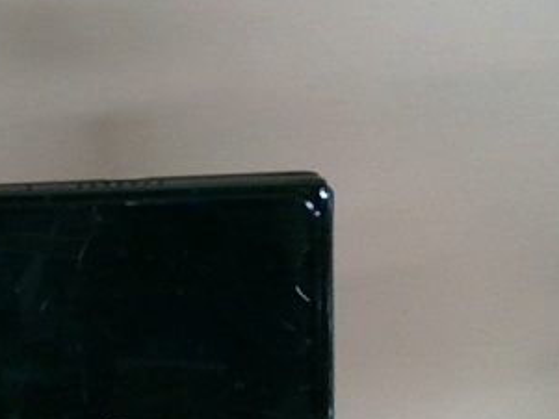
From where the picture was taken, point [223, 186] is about 5 in away.
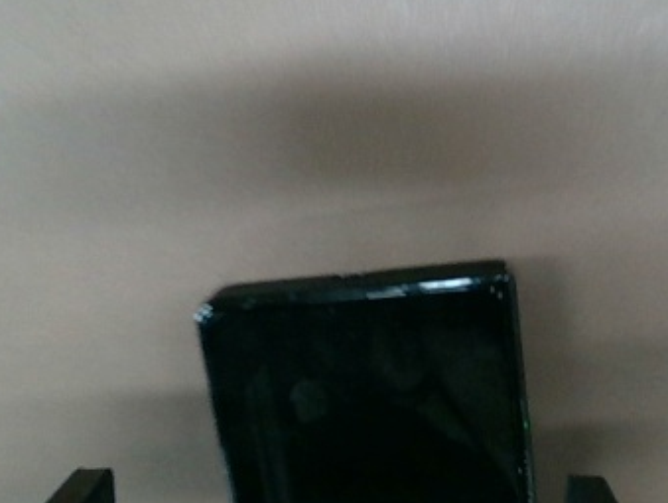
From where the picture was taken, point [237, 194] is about 7 in away.
